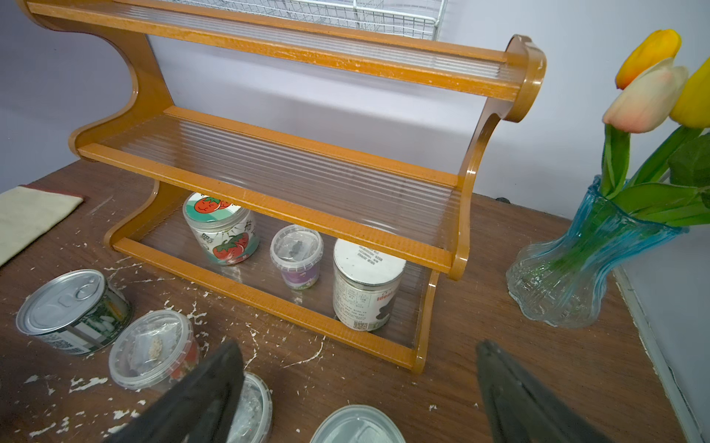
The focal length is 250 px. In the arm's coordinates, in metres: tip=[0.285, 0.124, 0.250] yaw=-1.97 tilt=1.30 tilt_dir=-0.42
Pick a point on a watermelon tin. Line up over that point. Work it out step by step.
Watermelon tin: pixel (355, 425)
Going straight down, the gripper lands at: (346, 427)
Offset right in the picture ≈ 0.006 m
Offset up in the picture ≈ 0.000 m
Picture right, in the arm's axes = (cos(yaw), sin(yaw)) = (cos(-1.97), sin(-1.97)) = (-0.389, -0.921)
Picture up, in the arm's axes = (-sin(yaw), cos(yaw)) = (0.921, -0.389)
Move = offset right × picture right + offset up × picture up = 0.006 × (-0.389, -0.921) + 0.000 × (0.921, -0.389) = (-0.002, -0.006) m
Target = tip + move = (0.285, 0.124) + (-0.002, -0.006) = (0.283, 0.118) m
Distance to move = √((-0.002)² + (-0.006)²) = 0.006 m
Lined up before moving (within 0.02 m)? 0.006 < 0.02, so yes
